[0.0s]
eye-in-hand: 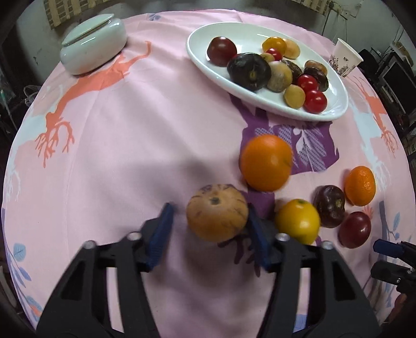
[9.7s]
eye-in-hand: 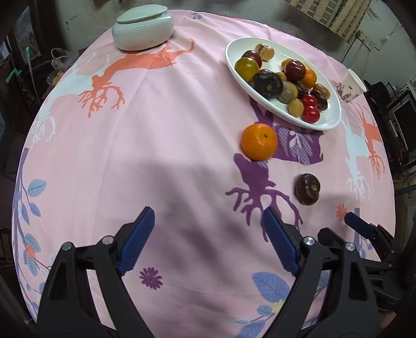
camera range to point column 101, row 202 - 15.0cm
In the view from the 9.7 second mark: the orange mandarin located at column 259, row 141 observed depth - 16.9cm
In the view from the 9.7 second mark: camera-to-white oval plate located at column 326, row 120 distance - 22.8cm
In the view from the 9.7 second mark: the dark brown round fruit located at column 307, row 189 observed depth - 16.8cm
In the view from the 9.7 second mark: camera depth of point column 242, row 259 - 15.4cm
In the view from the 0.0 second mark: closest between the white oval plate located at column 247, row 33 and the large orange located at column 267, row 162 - the large orange
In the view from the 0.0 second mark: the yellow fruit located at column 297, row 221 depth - 9.2cm
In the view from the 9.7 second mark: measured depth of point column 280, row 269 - 15.3cm
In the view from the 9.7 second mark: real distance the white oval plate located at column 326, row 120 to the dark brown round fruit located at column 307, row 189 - 15.9cm
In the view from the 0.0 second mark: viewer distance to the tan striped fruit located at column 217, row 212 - 9.1cm
